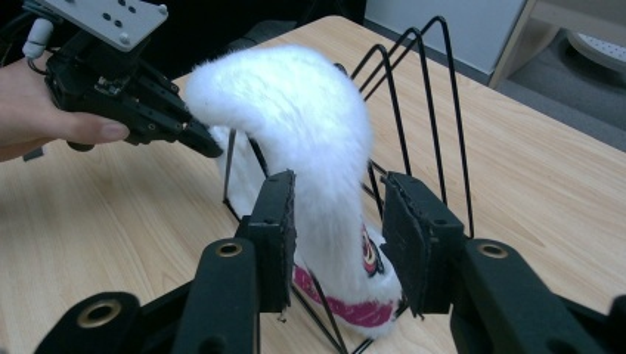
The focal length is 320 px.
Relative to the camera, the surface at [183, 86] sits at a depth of 0.464m.
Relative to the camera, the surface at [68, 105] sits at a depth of 0.224m.
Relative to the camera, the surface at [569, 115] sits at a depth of 1.283m.
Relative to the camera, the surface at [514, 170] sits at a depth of 0.355m.
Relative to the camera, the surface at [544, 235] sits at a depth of 0.304m.
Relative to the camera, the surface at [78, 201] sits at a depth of 0.340m.
